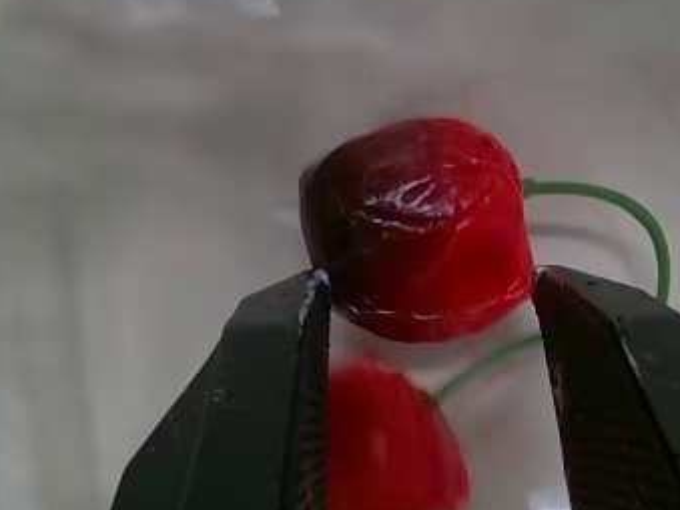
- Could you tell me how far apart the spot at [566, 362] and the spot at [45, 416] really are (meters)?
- roughly 0.076 m
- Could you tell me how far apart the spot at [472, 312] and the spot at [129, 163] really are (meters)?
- roughly 0.053 m
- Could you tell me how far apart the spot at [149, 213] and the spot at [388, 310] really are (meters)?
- roughly 0.039 m
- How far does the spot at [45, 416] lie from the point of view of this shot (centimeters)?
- Close to 11.8 cm.
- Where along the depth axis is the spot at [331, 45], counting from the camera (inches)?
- Roughly 4.3 in from the viewpoint.
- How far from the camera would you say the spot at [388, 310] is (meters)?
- It's 0.099 m away.
